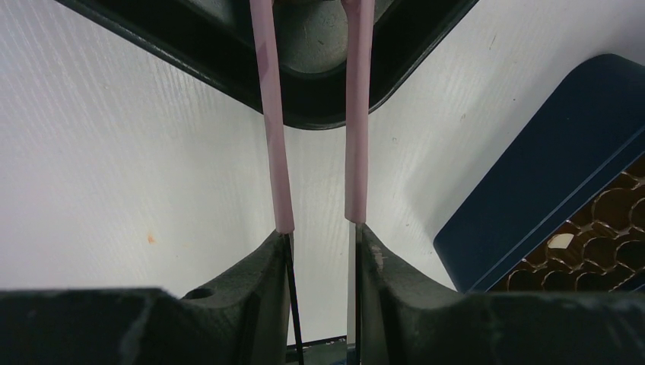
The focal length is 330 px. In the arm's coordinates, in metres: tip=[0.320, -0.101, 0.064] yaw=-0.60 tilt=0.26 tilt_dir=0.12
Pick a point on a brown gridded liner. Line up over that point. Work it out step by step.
Brown gridded liner: pixel (598, 258)
Where the gripper would land: (304, 154)
Gap right in the image ≈ 0.235 m
Gap up in the image ≈ -0.113 m
Image right, in the arm's axes = (cos(yaw), sin(yaw)) = (cos(-0.60), sin(-0.60)) = (0.825, -0.565)
Image up, in the arm's axes = (-sin(yaw), cos(yaw)) = (0.565, 0.825)
Move = gap right × image right + gap up × image up = 0.235 × (0.825, -0.565) + (-0.113) × (0.565, 0.825) = (0.130, -0.226) m
Target = tip + move = (0.320, -0.101) + (0.130, -0.226) = (0.450, -0.327) m
Length of the move = √(0.130² + (-0.226)²) = 0.261 m
Lined up before moving (within 0.02 m)? 0.261 ≥ 0.02, so no
